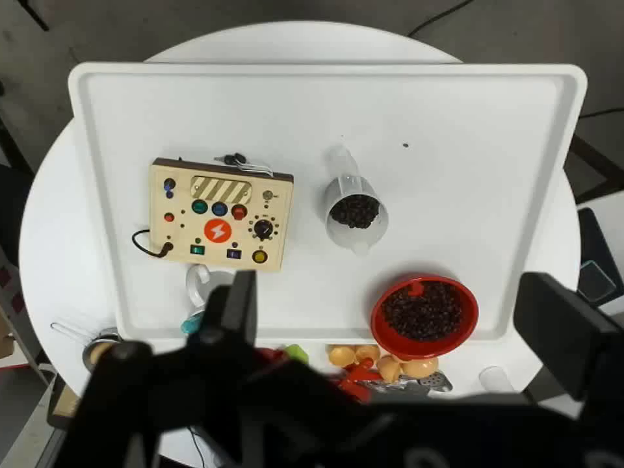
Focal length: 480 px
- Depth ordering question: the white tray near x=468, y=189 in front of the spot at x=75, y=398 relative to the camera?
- Yes
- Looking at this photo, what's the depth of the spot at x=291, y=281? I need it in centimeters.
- The spot at x=291, y=281 lies at roughly 77.1 cm from the camera.
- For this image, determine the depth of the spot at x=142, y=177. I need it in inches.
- The spot at x=142, y=177 sits 26.7 in from the camera.
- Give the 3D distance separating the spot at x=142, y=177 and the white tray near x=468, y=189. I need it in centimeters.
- In the real scene, the spot at x=142, y=177 and the white tray near x=468, y=189 are separated by 47.2 cm, point to point.
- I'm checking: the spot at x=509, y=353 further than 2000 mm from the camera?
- No
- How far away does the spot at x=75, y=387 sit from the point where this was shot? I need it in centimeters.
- The distance from the camera to the spot at x=75, y=387 is 88.0 cm.
